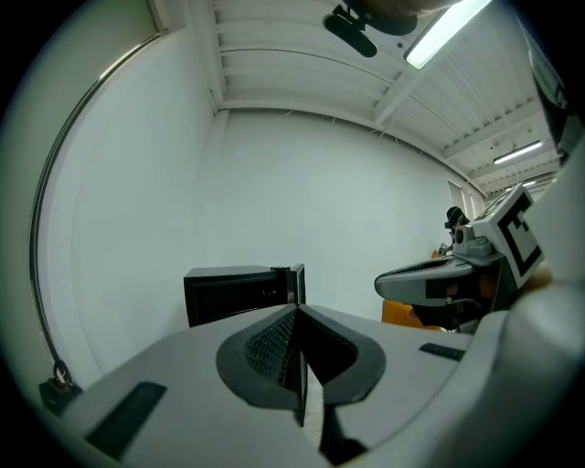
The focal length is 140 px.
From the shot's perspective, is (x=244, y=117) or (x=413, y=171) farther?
(x=413, y=171)

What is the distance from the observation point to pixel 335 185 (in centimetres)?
133.5

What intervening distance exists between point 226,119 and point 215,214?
3.637ft

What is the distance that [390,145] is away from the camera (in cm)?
153.1

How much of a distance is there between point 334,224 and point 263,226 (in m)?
0.663

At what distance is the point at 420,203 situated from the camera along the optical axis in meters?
1.527

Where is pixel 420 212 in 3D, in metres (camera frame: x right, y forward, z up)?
(1.788, 1.516, 0.309)

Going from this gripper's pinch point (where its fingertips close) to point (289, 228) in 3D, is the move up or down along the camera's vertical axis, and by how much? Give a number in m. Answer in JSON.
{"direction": "up", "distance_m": 0.111}

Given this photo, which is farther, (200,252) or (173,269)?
(200,252)

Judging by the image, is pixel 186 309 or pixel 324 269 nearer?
pixel 186 309

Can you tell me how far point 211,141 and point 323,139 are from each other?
3.944 ft

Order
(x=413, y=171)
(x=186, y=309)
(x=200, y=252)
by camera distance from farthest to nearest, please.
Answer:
1. (x=413, y=171)
2. (x=200, y=252)
3. (x=186, y=309)

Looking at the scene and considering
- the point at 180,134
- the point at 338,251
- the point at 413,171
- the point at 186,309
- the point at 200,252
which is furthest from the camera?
the point at 413,171

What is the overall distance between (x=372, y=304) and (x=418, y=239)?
1.081 m

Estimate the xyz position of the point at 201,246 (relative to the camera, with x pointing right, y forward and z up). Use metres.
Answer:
(-0.796, 1.067, -0.103)

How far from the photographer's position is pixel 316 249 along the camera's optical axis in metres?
1.253

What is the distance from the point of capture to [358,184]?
1.380m

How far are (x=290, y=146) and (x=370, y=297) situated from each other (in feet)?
5.971

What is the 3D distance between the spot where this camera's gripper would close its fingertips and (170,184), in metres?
1.084

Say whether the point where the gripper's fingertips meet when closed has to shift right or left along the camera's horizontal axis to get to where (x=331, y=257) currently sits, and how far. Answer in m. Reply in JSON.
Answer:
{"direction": "right", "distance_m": 0.351}

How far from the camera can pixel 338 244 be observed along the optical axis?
50.77 inches

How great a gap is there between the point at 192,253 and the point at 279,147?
1.293 m

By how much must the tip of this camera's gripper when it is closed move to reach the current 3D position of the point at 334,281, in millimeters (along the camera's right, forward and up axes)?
(383, 1146, -394)

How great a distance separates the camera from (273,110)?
1310mm

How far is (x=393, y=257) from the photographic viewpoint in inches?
54.35

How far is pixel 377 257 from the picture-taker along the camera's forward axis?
134.5 centimetres

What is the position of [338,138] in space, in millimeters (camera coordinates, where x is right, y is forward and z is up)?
(536, 1398, 1140)
